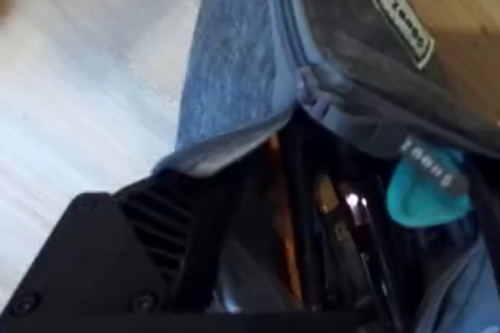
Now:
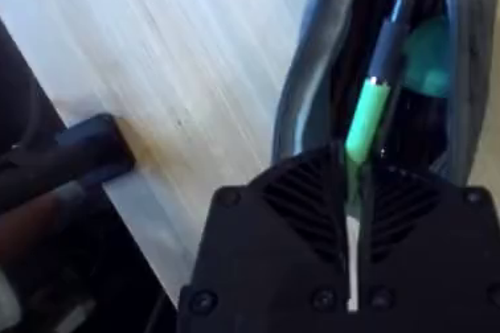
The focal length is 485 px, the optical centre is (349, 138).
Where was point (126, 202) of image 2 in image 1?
out of view
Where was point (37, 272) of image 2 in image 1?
out of view
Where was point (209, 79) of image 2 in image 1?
hidden
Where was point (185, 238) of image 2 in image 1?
out of view
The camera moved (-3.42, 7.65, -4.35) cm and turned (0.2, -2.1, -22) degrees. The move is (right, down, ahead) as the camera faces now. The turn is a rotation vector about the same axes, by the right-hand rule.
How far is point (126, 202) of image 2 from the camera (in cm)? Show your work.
Same point in image 1: out of view, so can't triangulate
Depth by eye: about 37.0 cm
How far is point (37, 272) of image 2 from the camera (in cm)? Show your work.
Same point in image 1: out of view, so can't triangulate
Depth by eye: about 142.5 cm
